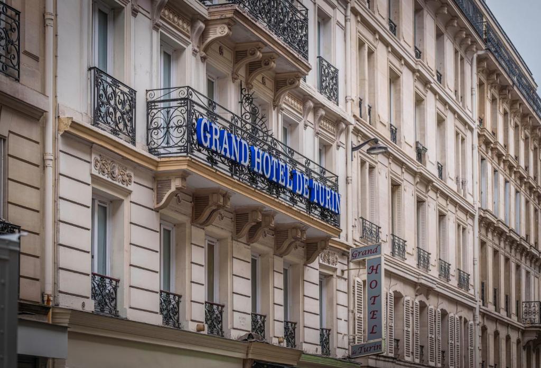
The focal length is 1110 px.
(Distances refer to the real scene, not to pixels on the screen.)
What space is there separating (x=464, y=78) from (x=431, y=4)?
566 centimetres

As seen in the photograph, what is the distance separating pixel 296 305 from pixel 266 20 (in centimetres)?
690

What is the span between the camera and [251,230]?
2312 cm

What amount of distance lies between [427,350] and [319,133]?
10792mm

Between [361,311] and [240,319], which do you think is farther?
[361,311]

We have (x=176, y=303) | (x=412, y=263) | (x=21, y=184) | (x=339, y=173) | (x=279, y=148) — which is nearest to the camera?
(x=21, y=184)

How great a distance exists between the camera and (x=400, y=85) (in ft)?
114

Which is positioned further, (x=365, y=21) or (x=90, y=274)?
(x=365, y=21)

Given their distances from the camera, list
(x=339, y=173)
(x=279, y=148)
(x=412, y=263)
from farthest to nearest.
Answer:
(x=412, y=263) > (x=339, y=173) > (x=279, y=148)

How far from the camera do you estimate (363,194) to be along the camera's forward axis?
3111 cm

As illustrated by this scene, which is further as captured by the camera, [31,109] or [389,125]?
[389,125]

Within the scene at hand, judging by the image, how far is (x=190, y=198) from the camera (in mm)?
20531

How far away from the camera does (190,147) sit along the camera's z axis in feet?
62.5

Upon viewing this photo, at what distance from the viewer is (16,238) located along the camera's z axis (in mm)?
7551

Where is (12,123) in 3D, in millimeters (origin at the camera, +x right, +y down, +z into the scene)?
(-3521, -822, 15109)

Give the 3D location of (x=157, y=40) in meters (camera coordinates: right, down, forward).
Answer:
(-2.02, -2.55, 19.75)

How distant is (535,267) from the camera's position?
55.2 metres

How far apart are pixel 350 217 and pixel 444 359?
10.3 m

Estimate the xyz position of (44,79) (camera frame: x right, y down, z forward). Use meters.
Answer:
(-3.25, -1.50, 15.91)

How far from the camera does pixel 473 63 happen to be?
44438 mm

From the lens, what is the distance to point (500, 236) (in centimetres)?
4747

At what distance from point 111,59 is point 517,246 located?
35.8 m

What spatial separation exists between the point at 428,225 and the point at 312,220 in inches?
505
